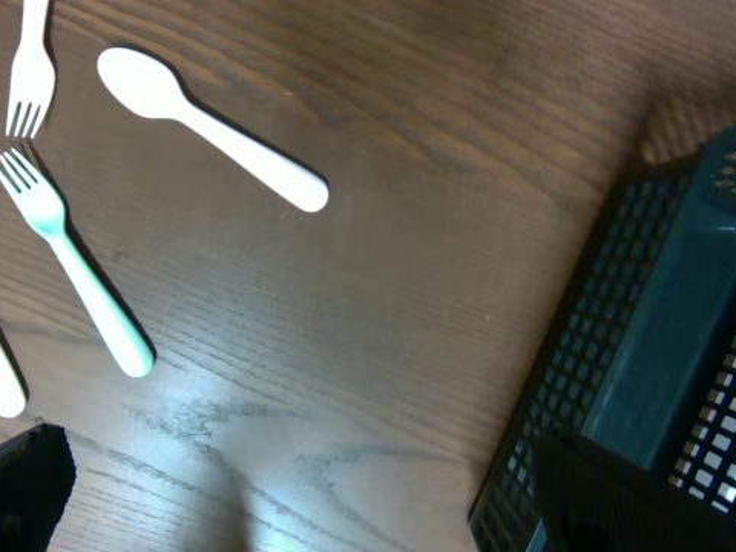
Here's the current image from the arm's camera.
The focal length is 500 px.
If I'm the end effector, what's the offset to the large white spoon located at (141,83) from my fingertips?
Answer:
To get to the large white spoon: 9.5 centimeters to the left, 4.5 centimeters up and 25.5 centimeters forward.
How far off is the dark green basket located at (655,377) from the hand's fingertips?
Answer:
33.4 centimeters, roughly.
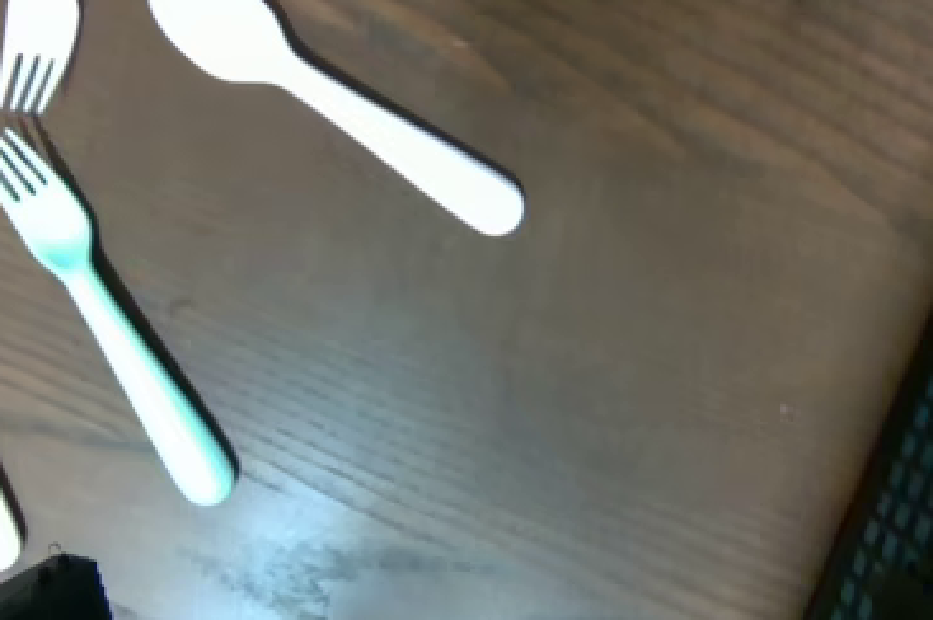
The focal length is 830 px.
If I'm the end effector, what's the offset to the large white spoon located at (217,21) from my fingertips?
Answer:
To get to the large white spoon: 9.9 centimeters to the left, 3.4 centimeters up and 25.7 centimeters forward.
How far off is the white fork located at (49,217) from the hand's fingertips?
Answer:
28.3 centimeters, roughly.
